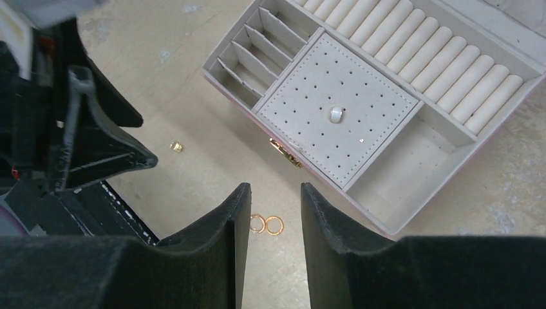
Distance from the end of the fingers to the box @ [304, 67], please. Answer in centimetres. Round it. Number only.
14

